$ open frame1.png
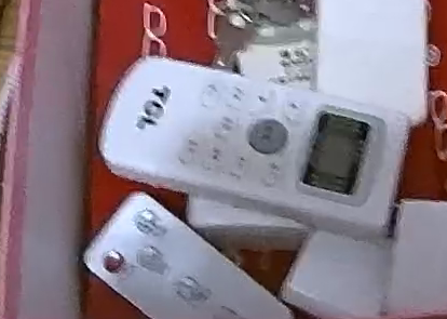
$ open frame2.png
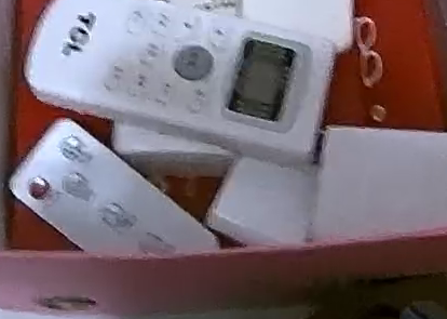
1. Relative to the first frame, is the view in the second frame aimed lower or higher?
Lower.
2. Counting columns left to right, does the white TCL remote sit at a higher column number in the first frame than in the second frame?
Yes.
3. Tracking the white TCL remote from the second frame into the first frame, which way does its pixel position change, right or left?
Right.
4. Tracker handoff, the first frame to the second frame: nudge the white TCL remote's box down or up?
Up.
